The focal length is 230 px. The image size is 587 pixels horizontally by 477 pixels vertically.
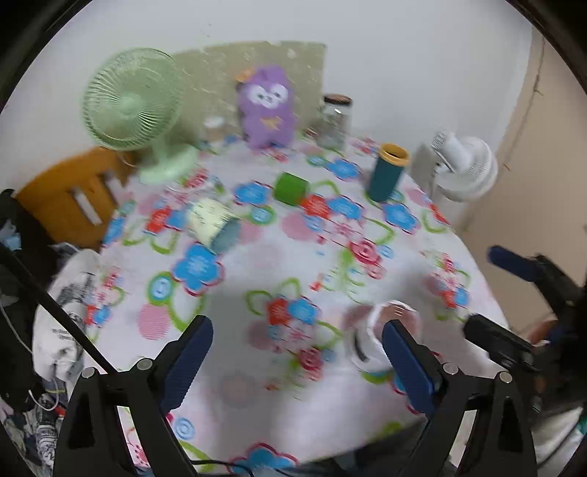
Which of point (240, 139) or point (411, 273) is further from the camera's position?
point (240, 139)

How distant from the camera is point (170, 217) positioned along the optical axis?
36.9cm

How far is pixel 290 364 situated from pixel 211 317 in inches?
4.57

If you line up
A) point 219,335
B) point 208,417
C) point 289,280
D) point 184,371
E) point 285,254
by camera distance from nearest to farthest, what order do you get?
point 184,371, point 208,417, point 219,335, point 289,280, point 285,254

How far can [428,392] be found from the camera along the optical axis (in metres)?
0.060

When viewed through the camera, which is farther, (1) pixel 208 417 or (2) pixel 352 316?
(2) pixel 352 316

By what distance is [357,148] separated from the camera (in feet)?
1.794

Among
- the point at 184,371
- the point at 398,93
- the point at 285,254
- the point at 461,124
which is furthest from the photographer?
the point at 461,124

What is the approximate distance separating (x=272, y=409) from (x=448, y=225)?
18.03 inches

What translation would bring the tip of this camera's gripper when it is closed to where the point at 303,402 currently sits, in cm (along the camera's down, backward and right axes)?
(12.9, -8.4, 0.9)

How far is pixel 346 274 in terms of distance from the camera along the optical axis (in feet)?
1.034

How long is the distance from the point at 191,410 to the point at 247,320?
13.7 cm

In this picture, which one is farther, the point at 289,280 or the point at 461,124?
the point at 461,124

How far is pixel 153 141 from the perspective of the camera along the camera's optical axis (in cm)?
34.6

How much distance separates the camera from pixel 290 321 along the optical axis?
10.73 inches

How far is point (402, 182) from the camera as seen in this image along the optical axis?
46.7 cm

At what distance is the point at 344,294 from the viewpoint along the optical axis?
0.297 metres

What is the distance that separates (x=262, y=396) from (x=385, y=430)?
0.502 ft

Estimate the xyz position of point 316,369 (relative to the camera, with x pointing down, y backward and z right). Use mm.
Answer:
(131, -238, 24)

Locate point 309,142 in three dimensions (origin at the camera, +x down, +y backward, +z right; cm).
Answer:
(-30.3, -54.8, 3.8)

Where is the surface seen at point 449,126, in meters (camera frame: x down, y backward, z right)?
(-0.546, -0.668, 0.651)

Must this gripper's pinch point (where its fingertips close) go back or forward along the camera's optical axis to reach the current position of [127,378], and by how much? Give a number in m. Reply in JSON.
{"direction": "back", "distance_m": 0.073}

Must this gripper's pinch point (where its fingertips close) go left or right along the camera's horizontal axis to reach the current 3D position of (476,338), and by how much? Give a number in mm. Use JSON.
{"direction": "right", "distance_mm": 100}

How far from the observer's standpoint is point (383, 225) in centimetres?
37.7

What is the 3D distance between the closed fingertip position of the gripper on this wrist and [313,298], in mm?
164

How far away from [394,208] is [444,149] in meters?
0.434

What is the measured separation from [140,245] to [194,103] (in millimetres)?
398
